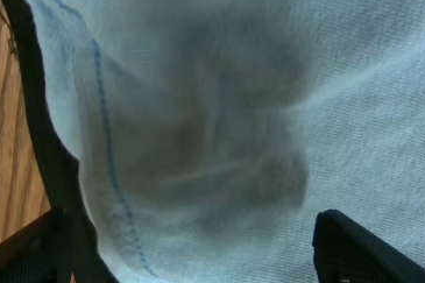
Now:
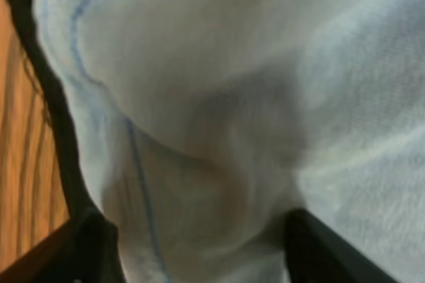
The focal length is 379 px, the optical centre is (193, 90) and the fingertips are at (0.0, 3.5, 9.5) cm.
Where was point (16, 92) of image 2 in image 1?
out of view
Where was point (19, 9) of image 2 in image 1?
out of view
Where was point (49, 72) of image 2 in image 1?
out of view
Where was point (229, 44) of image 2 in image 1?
out of view
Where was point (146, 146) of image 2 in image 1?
[112, 78]
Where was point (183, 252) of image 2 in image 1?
[142, 182]
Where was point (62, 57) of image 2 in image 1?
out of view
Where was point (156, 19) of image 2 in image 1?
out of view
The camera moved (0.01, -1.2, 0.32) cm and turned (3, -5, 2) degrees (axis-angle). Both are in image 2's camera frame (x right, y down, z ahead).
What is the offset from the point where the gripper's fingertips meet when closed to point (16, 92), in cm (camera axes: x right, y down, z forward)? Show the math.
Same point in image 1: out of view, so can't triangulate
Depth ≈ 10.7 cm
Right of the camera = (x - centre x) · depth / focal length = (16 - 193) · 10.7 / 379 = -5.0 cm
Down from the camera = (y - centre y) · depth / focal length = (92 - 90) · 10.7 / 379 = 0.1 cm
Offset = (right, down, depth) - fingertips = (-5.0, 0.1, 10.7) - (0.0, 3.5, 9.5) = (-5.0, -3.4, 1.2) cm
Between the fingers? no
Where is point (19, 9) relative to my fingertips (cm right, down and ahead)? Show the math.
Same point in image 1: out of view, so can't triangulate
Depth ≈ 9.7 cm
Right of the camera = (x - centre x) · depth / focal length = (19 - 193) · 9.7 / 379 = -4.5 cm
Down from the camera = (y - centre y) · depth / focal length = (9 - 90) · 9.7 / 379 = -2.1 cm
Offset = (right, down, depth) - fingertips = (-4.5, -2.1, 9.7) - (0.0, 3.5, 9.5) = (-4.5, -5.6, 0.2) cm
Between the fingers? no
